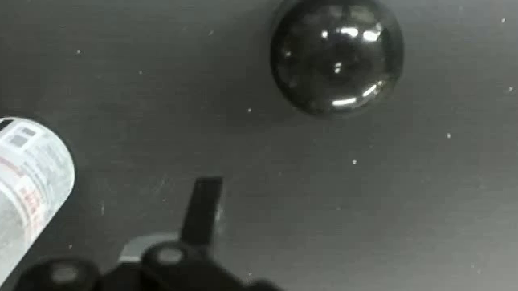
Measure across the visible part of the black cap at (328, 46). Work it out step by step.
Actual size ≈ 5.1 cm
Edge pixels: (270, 46), (403, 46)
Size in pixels = 403 - 270 = 133 px
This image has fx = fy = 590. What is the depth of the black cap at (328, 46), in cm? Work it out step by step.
Distance = focal length × actual size / size in pixels = 590 × 5.1 / 133 = 22.6 cm
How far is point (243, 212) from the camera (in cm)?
30.0
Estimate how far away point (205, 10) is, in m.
0.26
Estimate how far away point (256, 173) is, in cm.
29.2
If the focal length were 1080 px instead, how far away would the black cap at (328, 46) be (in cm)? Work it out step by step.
Distance = focal length × actual size / size in pixels = 1080 × 5.1 / 133 = 41.4 cm
